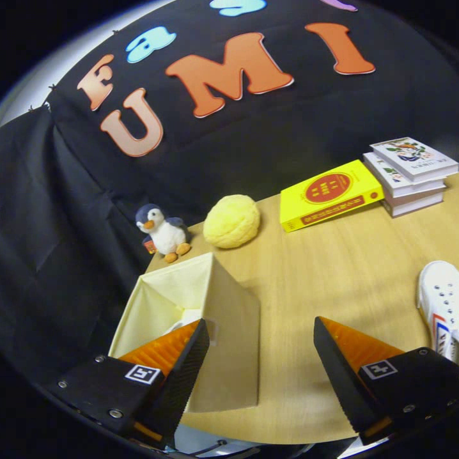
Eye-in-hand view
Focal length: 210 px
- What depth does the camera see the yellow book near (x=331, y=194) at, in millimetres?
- 476 mm
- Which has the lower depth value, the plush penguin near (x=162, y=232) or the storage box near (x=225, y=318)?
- The storage box
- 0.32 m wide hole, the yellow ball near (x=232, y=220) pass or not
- Yes
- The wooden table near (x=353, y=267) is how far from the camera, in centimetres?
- 36.1 cm
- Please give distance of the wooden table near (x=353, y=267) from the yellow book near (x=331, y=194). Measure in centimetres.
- 21.7 cm
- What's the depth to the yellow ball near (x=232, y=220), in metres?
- 0.514 m
